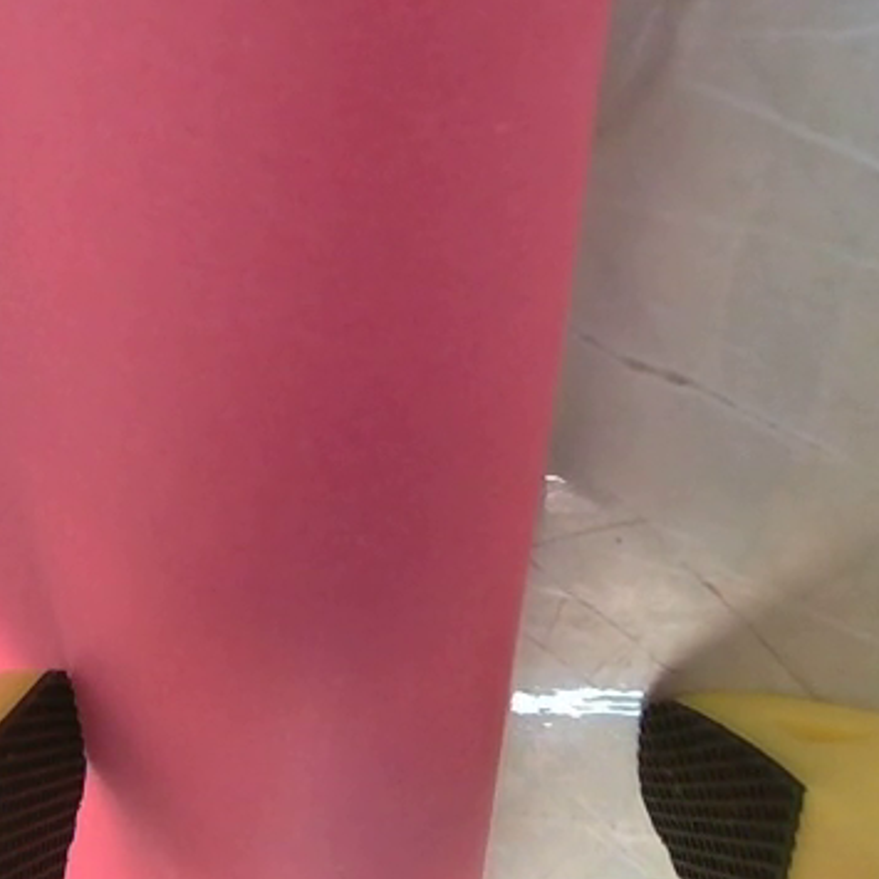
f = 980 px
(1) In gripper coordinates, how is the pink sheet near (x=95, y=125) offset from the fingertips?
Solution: left 2.1cm / up 5.6cm / forward 0.2cm
